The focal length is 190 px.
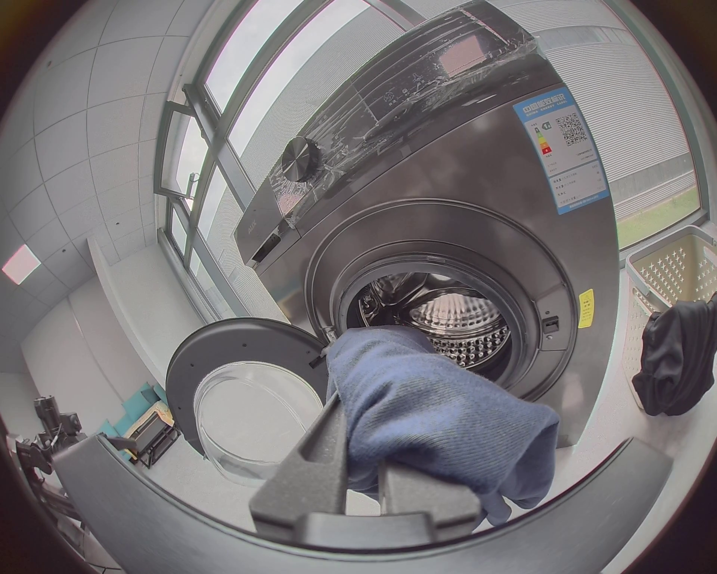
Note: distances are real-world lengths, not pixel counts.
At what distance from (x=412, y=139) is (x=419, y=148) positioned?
0.011 m

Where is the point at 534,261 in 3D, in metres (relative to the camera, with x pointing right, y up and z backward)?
(0.185, 0.026, -0.160)

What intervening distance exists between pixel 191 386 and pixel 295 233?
38.7 cm

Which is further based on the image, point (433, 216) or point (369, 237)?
point (369, 237)

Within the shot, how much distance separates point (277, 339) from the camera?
1.159 ft

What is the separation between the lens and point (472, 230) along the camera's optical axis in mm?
181

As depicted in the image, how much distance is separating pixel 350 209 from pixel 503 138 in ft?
0.596

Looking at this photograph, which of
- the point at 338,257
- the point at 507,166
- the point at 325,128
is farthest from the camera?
the point at 338,257

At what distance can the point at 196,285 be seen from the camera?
2.949 metres

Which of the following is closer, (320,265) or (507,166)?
(507,166)

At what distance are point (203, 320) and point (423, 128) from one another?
406.8cm

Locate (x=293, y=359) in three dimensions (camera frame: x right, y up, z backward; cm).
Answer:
(-13.0, -14.7, -36.3)

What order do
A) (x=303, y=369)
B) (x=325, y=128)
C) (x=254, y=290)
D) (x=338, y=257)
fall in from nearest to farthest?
(x=325, y=128) < (x=338, y=257) < (x=303, y=369) < (x=254, y=290)

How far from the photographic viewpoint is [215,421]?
1.008 ft

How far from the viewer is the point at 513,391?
24.8 cm

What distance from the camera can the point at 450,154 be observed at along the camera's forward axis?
0.151 meters

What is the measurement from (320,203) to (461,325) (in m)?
0.507

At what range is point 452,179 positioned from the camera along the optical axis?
0.534 feet

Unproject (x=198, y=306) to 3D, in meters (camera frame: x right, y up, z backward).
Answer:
(-2.898, -0.384, -2.887)

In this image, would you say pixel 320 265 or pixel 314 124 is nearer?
pixel 314 124

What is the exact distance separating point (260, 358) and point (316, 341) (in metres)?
0.119

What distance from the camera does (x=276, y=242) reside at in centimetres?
32.8

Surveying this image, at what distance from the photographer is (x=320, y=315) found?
39.1cm
